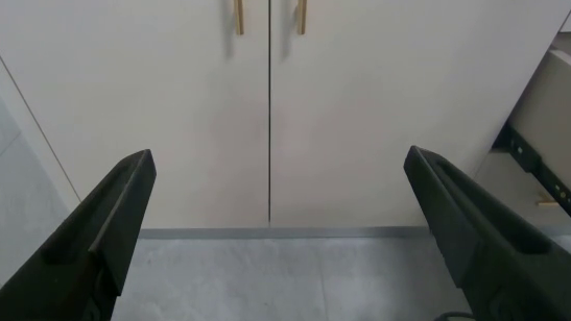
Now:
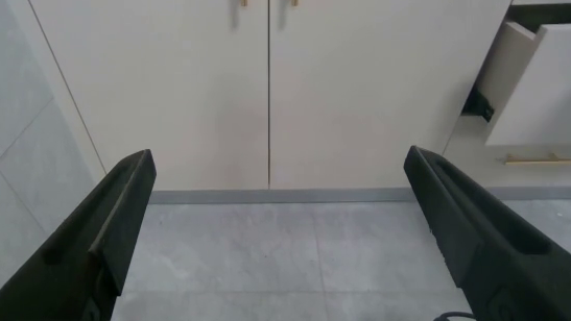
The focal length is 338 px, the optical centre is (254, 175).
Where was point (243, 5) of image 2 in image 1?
[239, 34]
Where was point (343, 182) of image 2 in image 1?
[353, 220]
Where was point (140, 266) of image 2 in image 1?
[124, 315]
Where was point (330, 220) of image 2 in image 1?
[337, 259]
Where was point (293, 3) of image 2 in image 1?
[300, 31]
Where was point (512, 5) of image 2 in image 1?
[560, 32]
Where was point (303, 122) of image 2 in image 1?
[308, 159]
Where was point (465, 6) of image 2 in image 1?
[504, 33]
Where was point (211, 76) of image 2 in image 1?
[202, 110]
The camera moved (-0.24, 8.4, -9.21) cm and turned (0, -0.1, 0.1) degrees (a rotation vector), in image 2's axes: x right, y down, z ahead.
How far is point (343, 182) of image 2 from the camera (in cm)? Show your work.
Match in image 1: (353, 220)
Lens distortion: small
Corrected for the turn = (353, 220) rotated by (0, 0.1, -0.1) degrees = (354, 220)
Shift in y = 220 - 182 = 38 px
Pixels from centre = 220 - 175 = 45 px
Depth = (focal length * move down - pixels from centre * move ahead) / shift = (338 * 8.4 - 45 * (-9.21)) / 38 = (2839.2 - (-414.45)) / 38 = 3253.65 / 38 = 85.6 cm
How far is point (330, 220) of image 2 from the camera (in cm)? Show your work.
Match in image 1: (337, 259)
Lens distortion: small
Corrected for the turn = (337, 259) rotated by (0, 0.1, -0.1) degrees = (338, 259)
Shift in y = 259 - 220 = 39 px
Pixels from centre = 259 - 175 = 84 px
Depth = (focal length * move down - pixels from centre * move ahead) / shift = (338 * 8.4 - 84 * (-9.21)) / 39 = (2839.2 - (-773.64)) / 39 = 3612.84 / 39 = 92.6 cm
